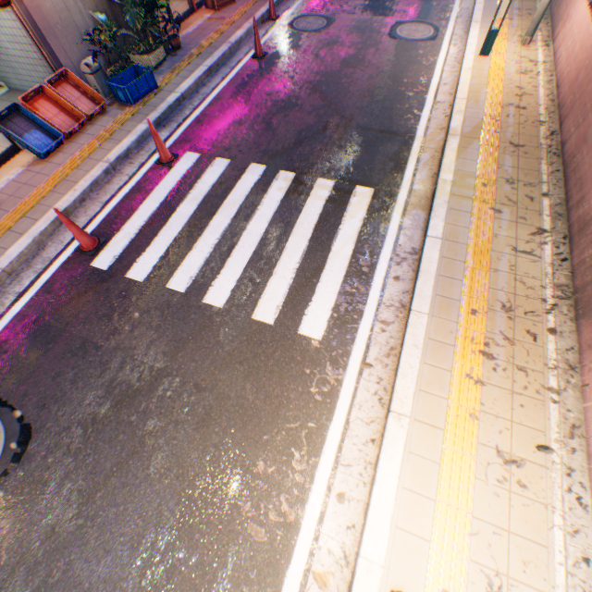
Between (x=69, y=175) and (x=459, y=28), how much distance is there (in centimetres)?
1111

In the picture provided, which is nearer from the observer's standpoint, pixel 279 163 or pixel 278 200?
pixel 278 200

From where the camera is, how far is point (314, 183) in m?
5.70

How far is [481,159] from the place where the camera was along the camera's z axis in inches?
215

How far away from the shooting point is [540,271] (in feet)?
13.8

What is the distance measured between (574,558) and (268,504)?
113 inches

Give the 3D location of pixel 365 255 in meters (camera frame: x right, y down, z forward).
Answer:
(1.13, -0.65, 4.79)

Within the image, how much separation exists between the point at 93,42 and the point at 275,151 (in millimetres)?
4744

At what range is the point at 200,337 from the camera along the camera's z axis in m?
4.23

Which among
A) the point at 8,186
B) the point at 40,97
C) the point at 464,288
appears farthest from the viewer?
the point at 40,97

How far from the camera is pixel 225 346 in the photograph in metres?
4.14

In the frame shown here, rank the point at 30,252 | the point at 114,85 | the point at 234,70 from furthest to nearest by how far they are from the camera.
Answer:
the point at 234,70, the point at 114,85, the point at 30,252

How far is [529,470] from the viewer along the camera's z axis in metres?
3.05

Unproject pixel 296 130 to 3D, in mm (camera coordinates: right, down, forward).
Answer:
(10, -3676, 6590)

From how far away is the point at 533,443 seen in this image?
3.17m

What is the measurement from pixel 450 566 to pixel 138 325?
458 cm

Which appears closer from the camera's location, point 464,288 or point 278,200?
point 464,288

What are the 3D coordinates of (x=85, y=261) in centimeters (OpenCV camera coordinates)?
(-359, -59, 504)

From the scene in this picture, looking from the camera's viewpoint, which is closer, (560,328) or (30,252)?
(560,328)

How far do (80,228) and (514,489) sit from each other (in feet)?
22.2

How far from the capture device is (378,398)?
3670 millimetres

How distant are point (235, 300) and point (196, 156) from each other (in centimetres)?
373

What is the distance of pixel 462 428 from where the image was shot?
10.7 ft
